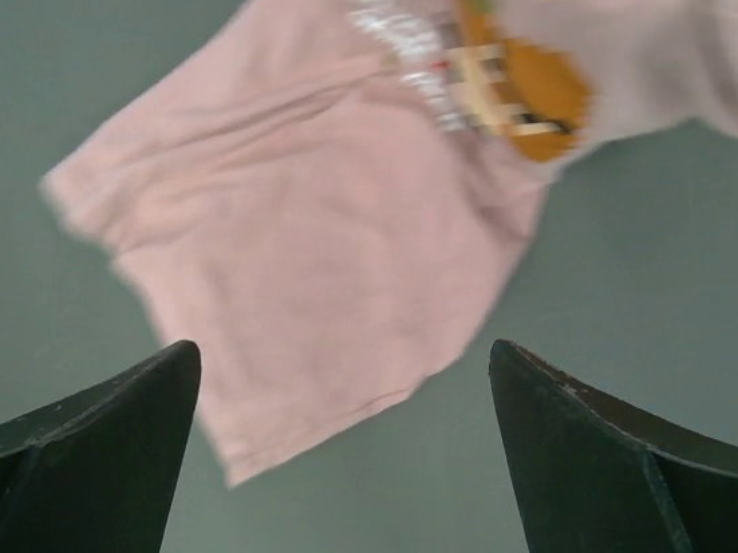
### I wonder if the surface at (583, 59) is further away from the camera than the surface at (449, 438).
No.

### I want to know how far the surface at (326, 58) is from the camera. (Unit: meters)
0.379 meters.

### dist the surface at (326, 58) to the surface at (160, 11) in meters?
0.153 meters.

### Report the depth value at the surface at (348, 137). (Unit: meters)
0.383 meters.

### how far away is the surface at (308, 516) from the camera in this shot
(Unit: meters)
0.387 meters.

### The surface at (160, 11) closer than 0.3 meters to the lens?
No.

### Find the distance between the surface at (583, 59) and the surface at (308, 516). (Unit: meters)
0.344 meters.

